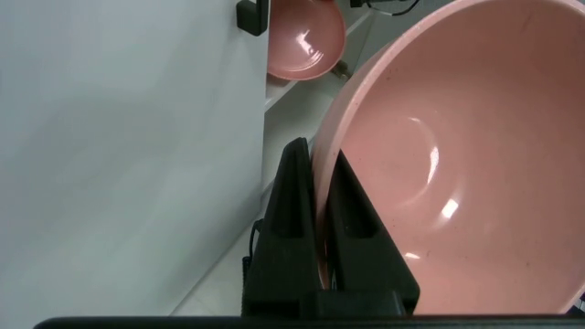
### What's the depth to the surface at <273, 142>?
70.9 cm

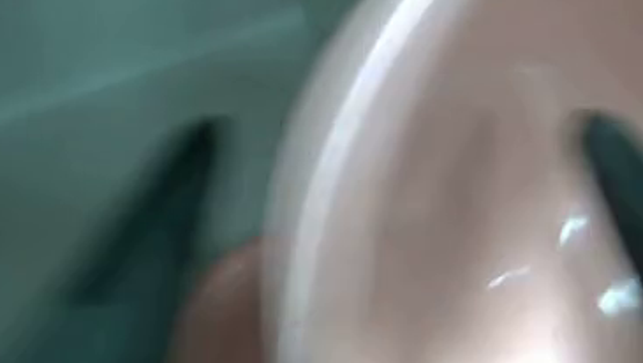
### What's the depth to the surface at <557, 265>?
19.0 cm

